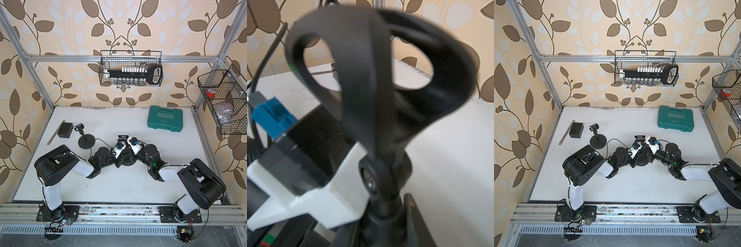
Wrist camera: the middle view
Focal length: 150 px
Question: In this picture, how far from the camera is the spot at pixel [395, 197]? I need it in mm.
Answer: Approx. 65 mm.

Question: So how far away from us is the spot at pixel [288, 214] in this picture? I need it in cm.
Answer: Approx. 8 cm.

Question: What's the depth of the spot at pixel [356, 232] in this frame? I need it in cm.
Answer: Approx. 7 cm.

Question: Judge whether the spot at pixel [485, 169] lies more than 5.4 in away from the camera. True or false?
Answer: True.

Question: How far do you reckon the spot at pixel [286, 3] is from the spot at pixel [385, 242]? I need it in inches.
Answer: Approx. 27 in.

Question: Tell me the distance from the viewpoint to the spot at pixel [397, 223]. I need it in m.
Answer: Approx. 0.07 m.

